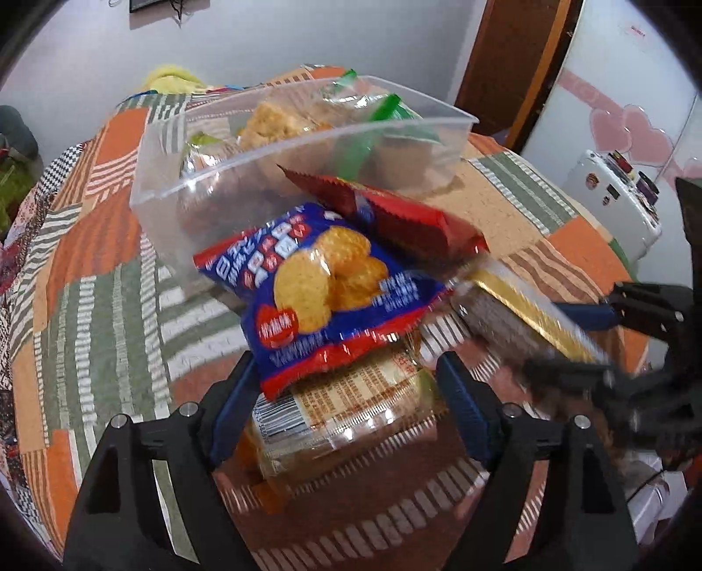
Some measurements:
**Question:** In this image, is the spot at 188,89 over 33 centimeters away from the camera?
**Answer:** Yes

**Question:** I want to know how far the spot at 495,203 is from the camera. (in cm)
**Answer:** 23.1

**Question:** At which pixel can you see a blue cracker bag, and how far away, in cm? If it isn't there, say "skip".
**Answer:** 324,289, 9.3 centimeters

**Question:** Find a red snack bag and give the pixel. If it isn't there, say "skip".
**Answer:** 395,211

